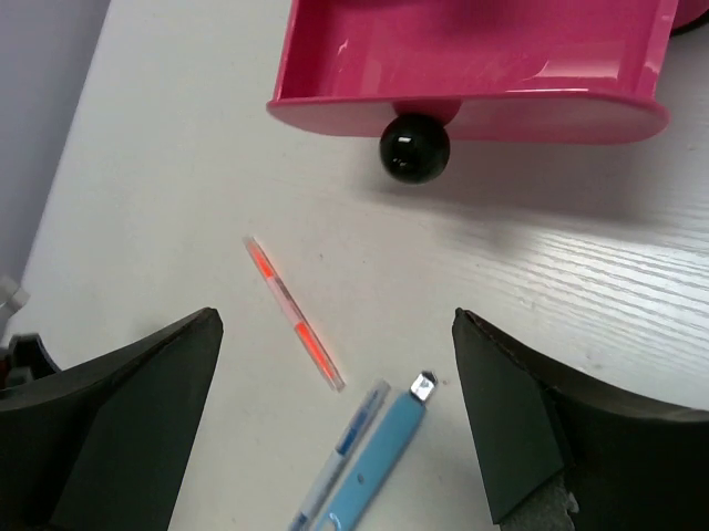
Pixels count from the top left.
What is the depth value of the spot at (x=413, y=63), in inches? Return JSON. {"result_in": 8.5}
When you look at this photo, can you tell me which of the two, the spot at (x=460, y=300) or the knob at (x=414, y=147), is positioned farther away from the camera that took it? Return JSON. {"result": "spot at (x=460, y=300)"}
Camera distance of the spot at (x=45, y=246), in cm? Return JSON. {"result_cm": 63.9}
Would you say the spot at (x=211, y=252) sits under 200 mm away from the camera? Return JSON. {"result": false}
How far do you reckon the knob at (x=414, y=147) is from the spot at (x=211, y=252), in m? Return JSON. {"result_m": 0.270}
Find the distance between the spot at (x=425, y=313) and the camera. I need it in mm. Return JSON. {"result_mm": 261}
